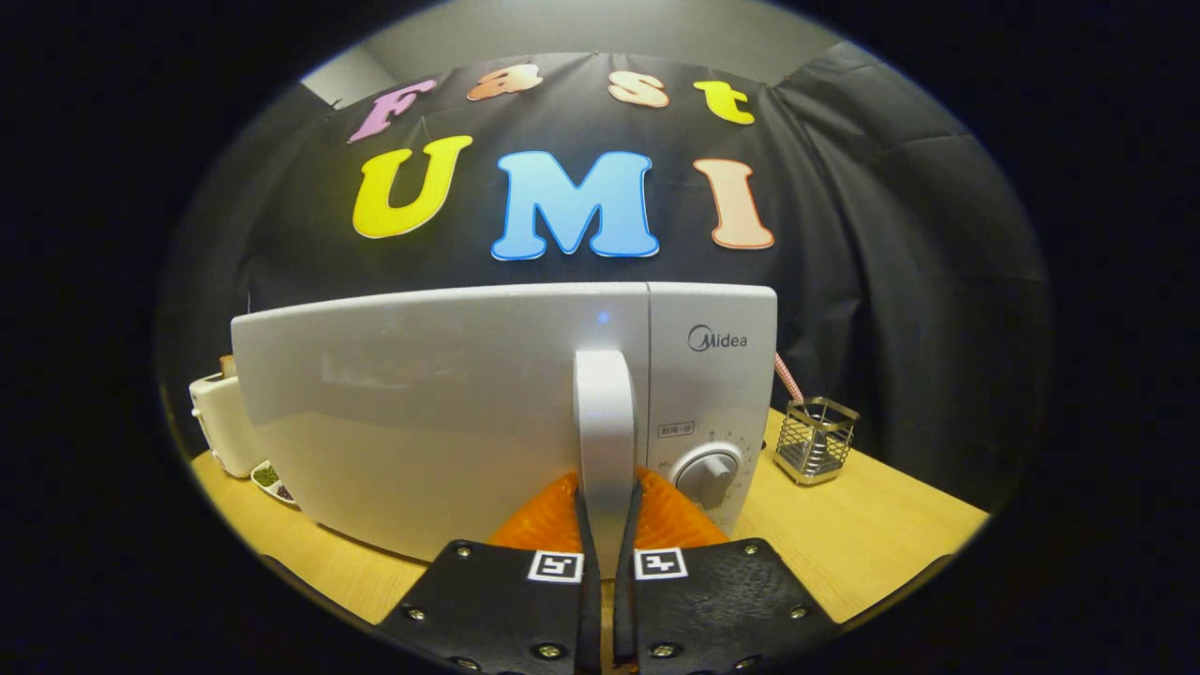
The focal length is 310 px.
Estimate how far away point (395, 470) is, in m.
0.128
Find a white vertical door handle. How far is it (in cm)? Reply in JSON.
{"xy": [605, 422], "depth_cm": 10.9}
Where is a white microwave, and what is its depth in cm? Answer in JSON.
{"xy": [423, 403], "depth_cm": 12.6}
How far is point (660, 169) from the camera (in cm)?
58.9
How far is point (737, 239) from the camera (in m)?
0.622
